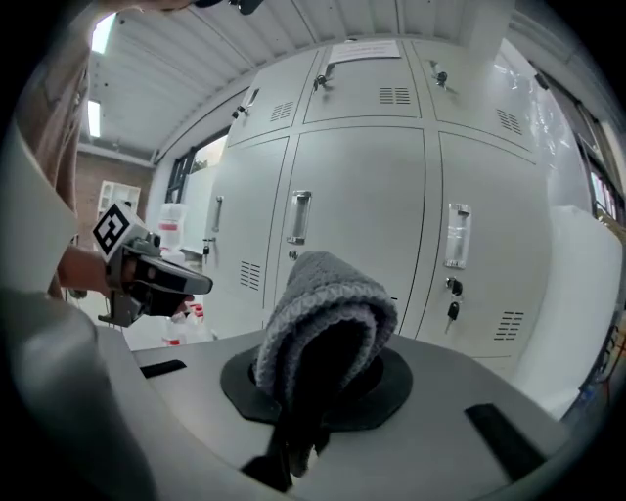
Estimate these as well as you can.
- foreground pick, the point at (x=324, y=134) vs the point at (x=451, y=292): the point at (x=451, y=292)
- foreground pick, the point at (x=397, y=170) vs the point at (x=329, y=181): the point at (x=397, y=170)
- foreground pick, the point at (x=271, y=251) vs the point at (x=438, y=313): the point at (x=438, y=313)
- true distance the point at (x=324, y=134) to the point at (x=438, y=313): 40.6 cm
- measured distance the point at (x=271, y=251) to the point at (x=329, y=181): 18.9 cm
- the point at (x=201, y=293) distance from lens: 17.0 cm
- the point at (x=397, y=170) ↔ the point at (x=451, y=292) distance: 22.2 cm
